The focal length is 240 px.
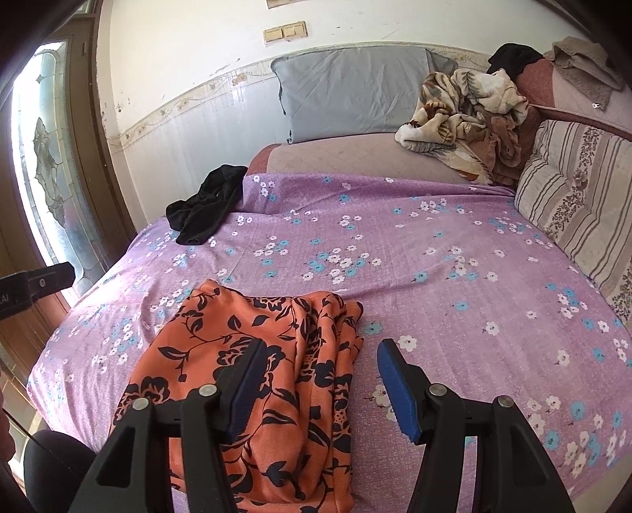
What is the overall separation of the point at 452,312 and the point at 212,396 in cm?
30.5

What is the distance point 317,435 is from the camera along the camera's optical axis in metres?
0.155

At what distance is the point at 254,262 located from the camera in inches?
19.00

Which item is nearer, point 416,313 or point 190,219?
point 416,313

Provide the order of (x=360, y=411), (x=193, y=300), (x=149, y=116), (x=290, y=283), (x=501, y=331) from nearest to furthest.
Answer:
(x=360, y=411), (x=501, y=331), (x=193, y=300), (x=290, y=283), (x=149, y=116)

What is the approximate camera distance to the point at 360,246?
46.8 centimetres

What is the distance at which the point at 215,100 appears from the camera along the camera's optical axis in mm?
747

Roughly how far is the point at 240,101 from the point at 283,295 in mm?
873

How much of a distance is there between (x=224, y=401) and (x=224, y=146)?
1.076 m

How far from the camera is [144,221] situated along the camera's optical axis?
1110 millimetres

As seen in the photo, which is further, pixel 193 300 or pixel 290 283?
pixel 290 283

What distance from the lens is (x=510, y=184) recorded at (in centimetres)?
52.6

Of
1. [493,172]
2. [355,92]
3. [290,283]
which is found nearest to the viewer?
[290,283]

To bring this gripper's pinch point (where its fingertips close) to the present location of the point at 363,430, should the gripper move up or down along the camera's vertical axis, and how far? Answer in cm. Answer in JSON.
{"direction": "down", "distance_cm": 10.0}

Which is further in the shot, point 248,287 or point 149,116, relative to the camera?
point 149,116

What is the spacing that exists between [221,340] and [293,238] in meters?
0.337

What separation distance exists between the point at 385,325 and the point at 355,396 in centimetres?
10.9

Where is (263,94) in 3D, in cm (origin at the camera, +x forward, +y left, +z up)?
(73.5, 22.4, 72.2)

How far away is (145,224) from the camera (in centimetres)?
112.2

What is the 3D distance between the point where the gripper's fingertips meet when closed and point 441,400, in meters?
0.074

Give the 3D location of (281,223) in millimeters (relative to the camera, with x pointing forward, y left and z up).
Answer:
(606, 100, 141)

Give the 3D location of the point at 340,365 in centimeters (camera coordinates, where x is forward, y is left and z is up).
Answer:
(20.4, -1.8, -7.7)

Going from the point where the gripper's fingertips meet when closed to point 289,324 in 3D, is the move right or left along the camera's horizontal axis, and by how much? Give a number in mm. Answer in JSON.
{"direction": "left", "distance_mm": 36}

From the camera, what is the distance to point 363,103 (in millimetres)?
632

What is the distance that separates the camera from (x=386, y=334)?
28.5cm

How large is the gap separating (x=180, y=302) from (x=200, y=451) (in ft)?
1.397

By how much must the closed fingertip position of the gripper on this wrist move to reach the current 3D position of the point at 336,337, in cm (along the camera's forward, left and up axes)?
(10.3, -1.5, -2.1)
